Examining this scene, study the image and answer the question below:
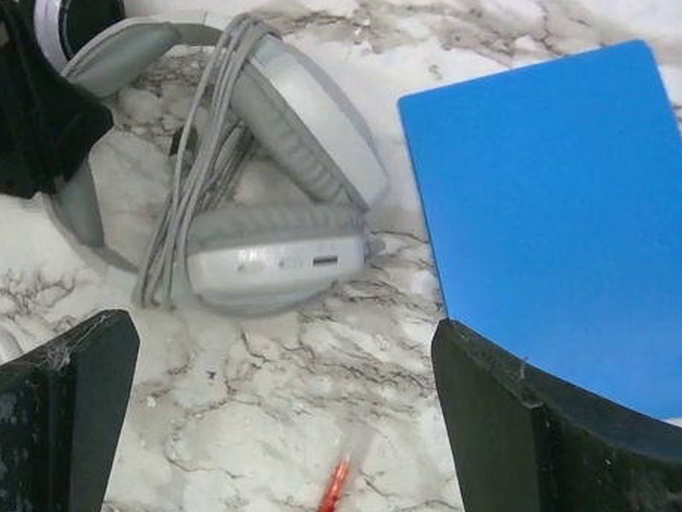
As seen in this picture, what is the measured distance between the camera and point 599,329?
35.0cm

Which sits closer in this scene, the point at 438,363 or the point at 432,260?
the point at 438,363

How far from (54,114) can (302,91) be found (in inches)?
5.62

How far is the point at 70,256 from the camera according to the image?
0.41 meters

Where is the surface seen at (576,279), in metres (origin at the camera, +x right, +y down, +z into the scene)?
(0.140, 0.014, 0.358)

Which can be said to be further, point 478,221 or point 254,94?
point 478,221

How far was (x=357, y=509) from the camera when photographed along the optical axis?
36.6cm

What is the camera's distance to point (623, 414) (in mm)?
89

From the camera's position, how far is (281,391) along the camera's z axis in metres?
0.38

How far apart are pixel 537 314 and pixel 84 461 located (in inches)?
11.39

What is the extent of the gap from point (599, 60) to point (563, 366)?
7.73 inches

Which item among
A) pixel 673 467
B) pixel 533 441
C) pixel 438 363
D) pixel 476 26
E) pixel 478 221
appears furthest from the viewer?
pixel 476 26

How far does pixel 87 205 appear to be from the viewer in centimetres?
34.5

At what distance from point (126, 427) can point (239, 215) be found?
0.18 m

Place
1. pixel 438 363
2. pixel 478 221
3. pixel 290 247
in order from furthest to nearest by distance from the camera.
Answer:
1. pixel 478 221
2. pixel 290 247
3. pixel 438 363

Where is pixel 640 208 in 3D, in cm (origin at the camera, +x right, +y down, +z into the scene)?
(17.9, -2.9, 36.2)

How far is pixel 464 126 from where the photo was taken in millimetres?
388

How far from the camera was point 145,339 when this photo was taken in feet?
1.29

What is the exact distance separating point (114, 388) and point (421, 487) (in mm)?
265

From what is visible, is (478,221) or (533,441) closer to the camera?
(533,441)

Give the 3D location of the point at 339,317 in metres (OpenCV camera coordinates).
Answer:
(-0.001, 0.040, 0.383)

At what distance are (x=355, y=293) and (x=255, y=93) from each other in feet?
0.47

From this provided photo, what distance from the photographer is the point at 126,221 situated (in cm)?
40.8
